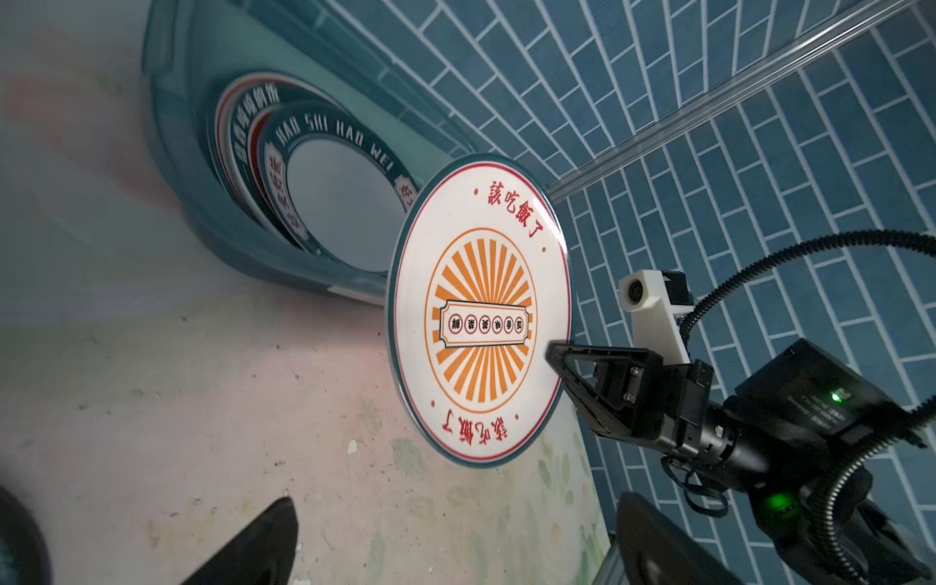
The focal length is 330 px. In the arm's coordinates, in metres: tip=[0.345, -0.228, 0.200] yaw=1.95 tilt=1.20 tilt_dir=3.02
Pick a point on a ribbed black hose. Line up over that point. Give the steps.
Ribbed black hose: at (833, 478)
Spot straight below the gripper: (214, 500)
Gap right in the image ≈ 0.266 m
Gap up in the image ≈ 0.010 m
Image right, in the arm's axes = (cos(yaw), sin(yaw)) = (cos(1.95), sin(1.95)) = (-0.370, 0.929)
Image up, in the arm's axes = (-sin(yaw), cos(yaw)) = (-0.929, -0.370)
Move = gap right × image right + gap up × image up = 0.266 × (-0.370, 0.929) + 0.010 × (-0.929, -0.370) = (-0.108, 0.243) m
Goal = tip + move = (0.345, -0.228) + (-0.108, 0.243) = (0.237, 0.015) m
Distance to move = √((-0.108)² + 0.243²) = 0.266 m
Lined up before moving (within 0.02 m)? 0.266 ≥ 0.02, so no
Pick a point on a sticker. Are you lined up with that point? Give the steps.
Sticker: at (479, 289)
Spot straight below the gripper: (214, 500)
Gap right in the image ≈ 0.058 m
Gap up in the image ≈ 0.106 m
Image right, in the arm's axes = (cos(yaw), sin(yaw)) = (cos(1.95), sin(1.95)) = (-0.370, 0.929)
Image up, in the arm's axes = (-sin(yaw), cos(yaw)) = (-0.929, -0.370)
Move = gap right × image right + gap up × image up = 0.058 × (-0.370, 0.929) + 0.106 × (-0.929, -0.370) = (-0.120, 0.015) m
Goal = tip + move = (0.345, -0.228) + (-0.120, 0.015) = (0.225, -0.213) m
Distance to move = √((-0.120)² + 0.015²) = 0.121 m
Lined up (within 0.02 m)? 0.121 ≥ 0.02, so no
